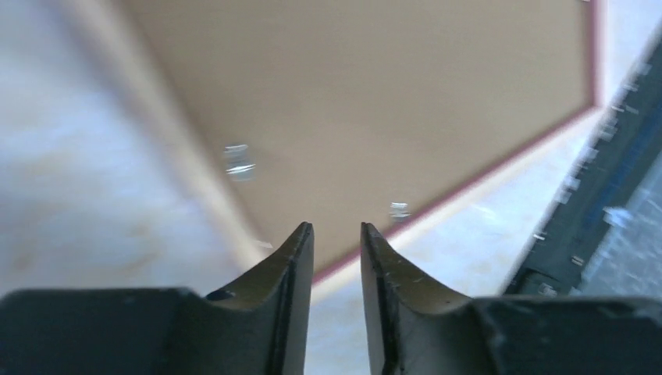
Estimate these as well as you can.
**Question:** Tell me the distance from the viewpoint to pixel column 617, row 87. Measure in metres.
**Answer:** Approximately 0.325 metres.

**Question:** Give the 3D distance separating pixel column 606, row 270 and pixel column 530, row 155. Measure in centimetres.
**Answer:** Estimated: 24.0 centimetres.

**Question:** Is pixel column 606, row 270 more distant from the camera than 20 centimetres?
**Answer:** yes

